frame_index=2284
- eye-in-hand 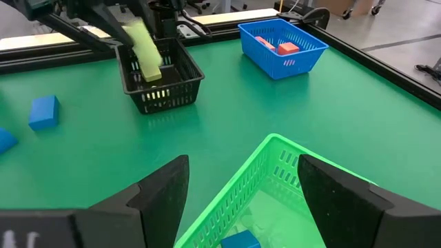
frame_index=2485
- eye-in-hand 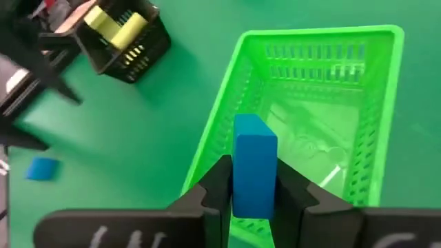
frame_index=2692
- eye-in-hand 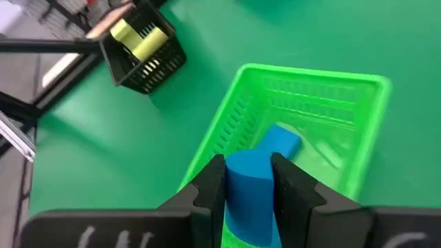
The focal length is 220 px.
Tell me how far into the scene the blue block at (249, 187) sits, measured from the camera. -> 8.7 centimeters
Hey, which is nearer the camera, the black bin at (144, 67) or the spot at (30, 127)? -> The black bin at (144, 67)
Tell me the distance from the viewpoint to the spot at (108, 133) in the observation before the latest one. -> 30.6 centimeters
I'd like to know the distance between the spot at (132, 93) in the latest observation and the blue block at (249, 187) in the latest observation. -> 32.8 centimeters
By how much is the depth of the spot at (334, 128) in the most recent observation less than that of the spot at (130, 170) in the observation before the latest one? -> 7.4 centimeters
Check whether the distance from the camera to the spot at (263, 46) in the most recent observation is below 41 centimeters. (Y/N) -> Y
